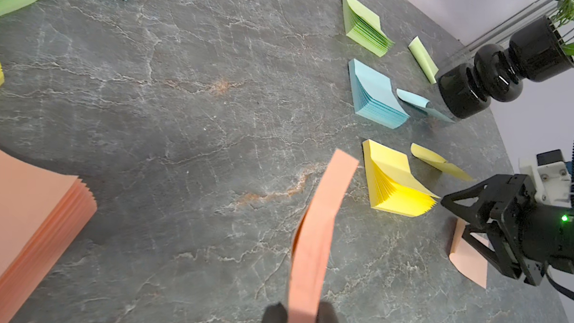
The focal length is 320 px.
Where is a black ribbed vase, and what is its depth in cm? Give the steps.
Pixel: (534, 58)
Edge pixels: (489, 44), (517, 96)
Span in pixels = √((517 - 489)² + (96 - 44)²) = 59 px
True span ≈ 9.6 cm
Depth = focal length · true span / span in pixels = 320 · 9.6 / 59 = 52.1 cm
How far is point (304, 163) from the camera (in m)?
0.32
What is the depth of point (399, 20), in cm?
61.3
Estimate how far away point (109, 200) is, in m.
0.20
